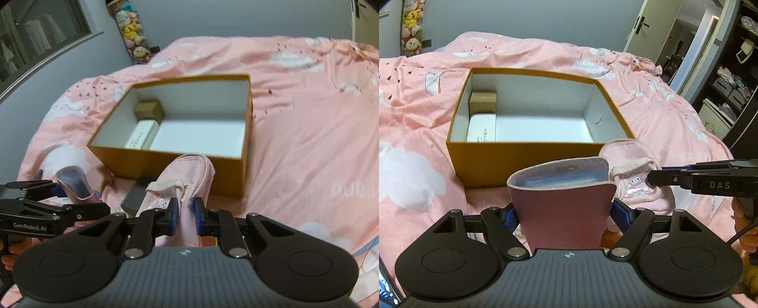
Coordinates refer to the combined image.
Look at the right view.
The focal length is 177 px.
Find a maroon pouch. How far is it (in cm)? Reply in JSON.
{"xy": [561, 213], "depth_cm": 10.7}
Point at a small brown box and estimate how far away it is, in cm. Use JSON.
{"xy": [482, 102], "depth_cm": 31.7}
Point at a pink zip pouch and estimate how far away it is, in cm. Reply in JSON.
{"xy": [635, 180], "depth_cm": 20.3}
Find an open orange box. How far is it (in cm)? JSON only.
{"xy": [512, 161], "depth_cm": 23.6}
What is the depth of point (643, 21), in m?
1.49
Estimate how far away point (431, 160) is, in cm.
19.1
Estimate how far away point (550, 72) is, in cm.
35.6
